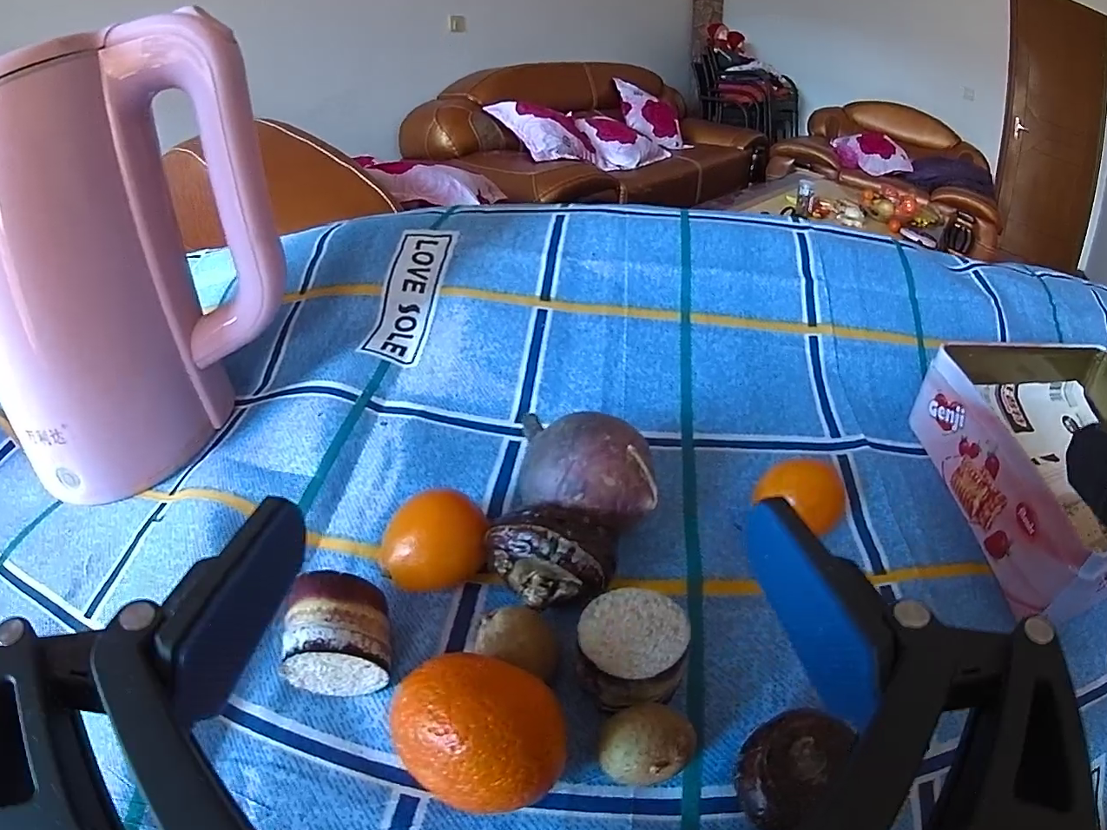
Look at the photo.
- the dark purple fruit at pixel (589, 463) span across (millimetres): 44
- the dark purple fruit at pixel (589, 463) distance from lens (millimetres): 167
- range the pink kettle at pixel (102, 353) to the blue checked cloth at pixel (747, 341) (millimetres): 322
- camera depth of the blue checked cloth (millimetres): 271
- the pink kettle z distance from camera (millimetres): 181
